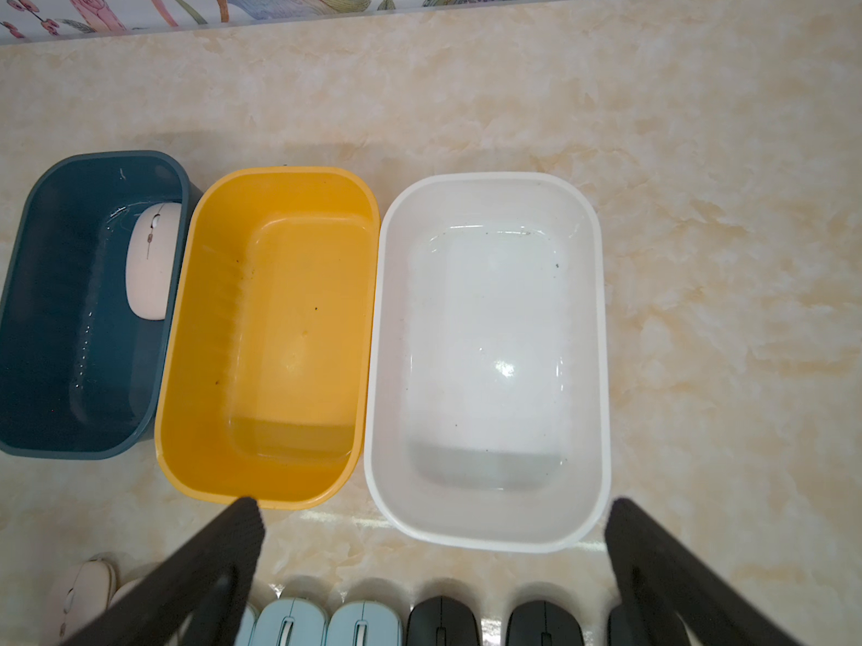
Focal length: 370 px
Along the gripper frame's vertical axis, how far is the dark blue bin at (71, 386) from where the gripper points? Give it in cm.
Shift 12.9 cm down.
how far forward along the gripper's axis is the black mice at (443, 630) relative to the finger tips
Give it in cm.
Something like 8.1 cm.
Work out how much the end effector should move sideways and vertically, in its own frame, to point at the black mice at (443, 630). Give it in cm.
The gripper should go 0.6 cm right and 22.3 cm down.
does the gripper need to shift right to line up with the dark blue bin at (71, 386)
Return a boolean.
False
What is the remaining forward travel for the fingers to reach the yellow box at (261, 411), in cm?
That'd be 19.8 cm.
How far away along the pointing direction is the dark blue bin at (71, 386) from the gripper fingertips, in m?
Close to 0.224 m.
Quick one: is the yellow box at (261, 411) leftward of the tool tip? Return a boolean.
True
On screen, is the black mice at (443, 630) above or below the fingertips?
The black mice at (443, 630) appears below the fingertips in the photo.
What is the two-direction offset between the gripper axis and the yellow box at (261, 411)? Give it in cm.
The in-plane displacement from the gripper axis to the yellow box at (261, 411) amounts to 15.8 cm left and 13.3 cm down.
